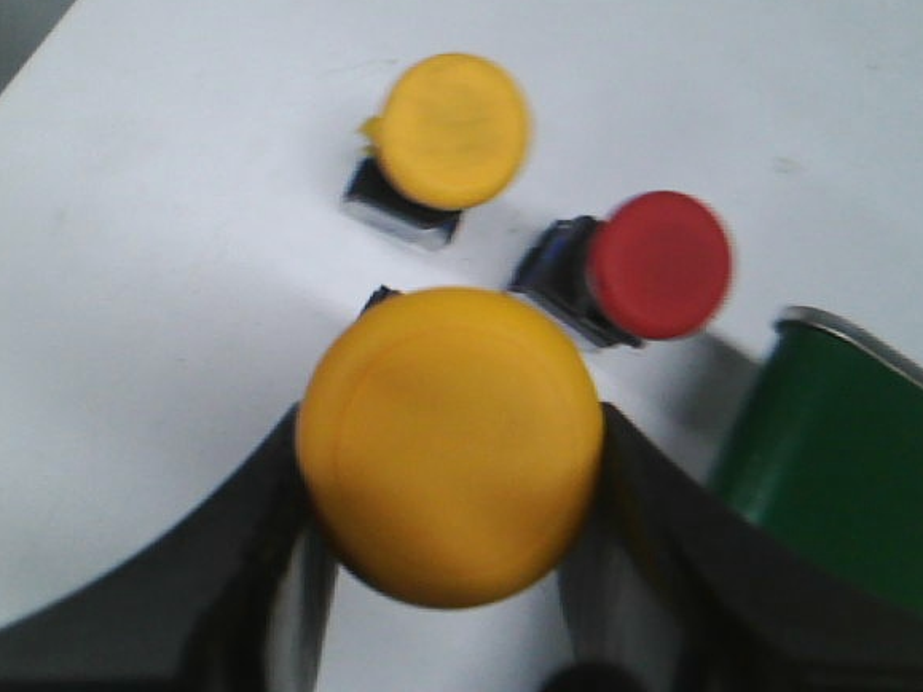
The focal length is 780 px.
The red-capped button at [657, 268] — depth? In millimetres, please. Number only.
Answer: 194
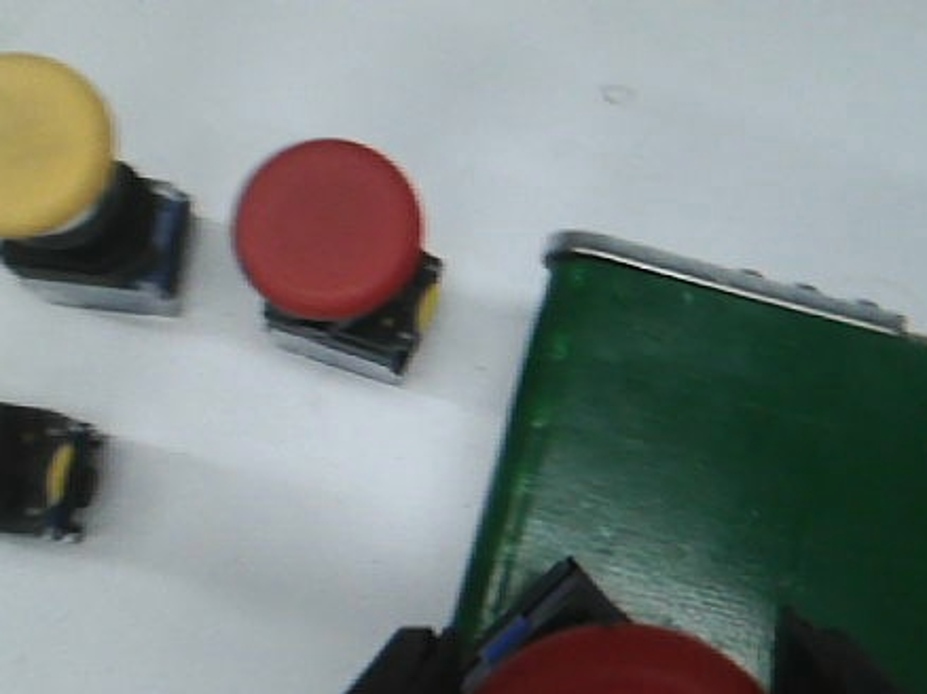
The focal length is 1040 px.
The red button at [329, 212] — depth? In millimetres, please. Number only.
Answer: 214
